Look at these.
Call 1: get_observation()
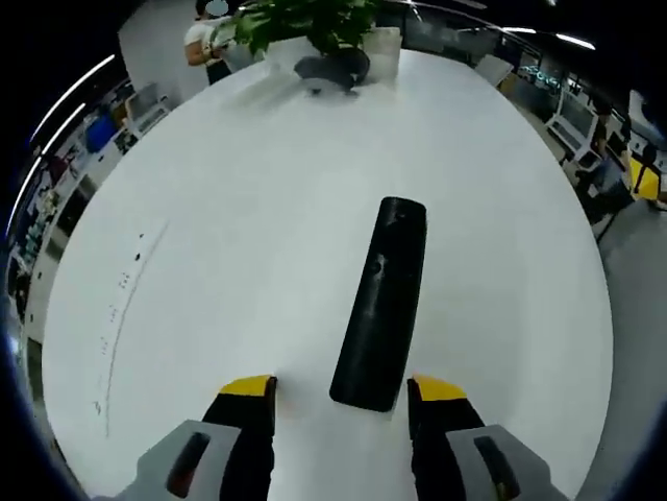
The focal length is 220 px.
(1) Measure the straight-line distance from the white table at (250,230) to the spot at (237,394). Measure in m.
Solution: 0.144 meters
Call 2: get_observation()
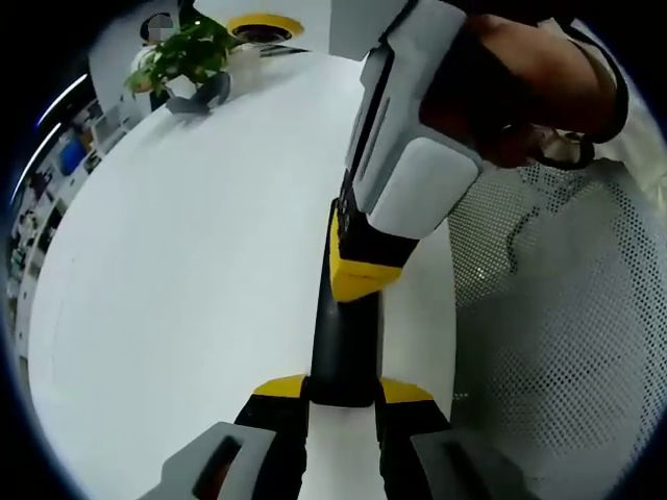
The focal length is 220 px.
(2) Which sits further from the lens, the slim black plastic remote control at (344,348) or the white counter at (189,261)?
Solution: the white counter
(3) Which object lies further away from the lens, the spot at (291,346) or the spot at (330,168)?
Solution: the spot at (330,168)
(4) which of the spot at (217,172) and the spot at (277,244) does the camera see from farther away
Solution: the spot at (217,172)
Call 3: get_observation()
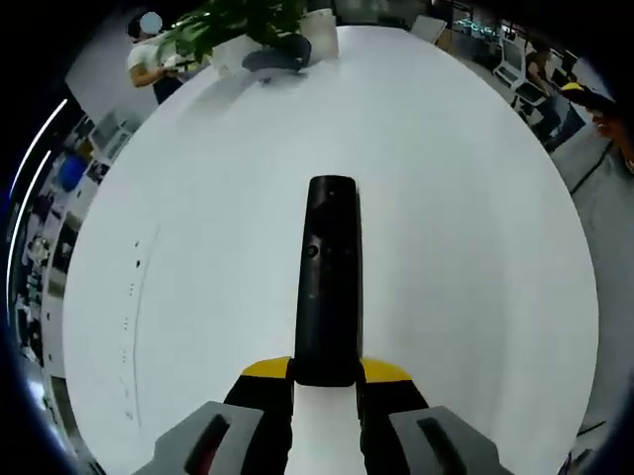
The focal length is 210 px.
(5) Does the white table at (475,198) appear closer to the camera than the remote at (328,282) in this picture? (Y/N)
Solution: N
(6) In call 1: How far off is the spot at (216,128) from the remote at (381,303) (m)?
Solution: 0.414 meters
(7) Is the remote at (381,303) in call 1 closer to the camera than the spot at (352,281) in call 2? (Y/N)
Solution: N
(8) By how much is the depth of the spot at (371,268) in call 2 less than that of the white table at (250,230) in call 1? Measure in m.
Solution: 0.094 meters
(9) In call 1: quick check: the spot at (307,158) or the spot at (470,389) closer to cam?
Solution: the spot at (470,389)
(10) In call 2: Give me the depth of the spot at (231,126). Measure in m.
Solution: 0.288 meters
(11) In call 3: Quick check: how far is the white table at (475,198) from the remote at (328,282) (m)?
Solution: 0.161 meters
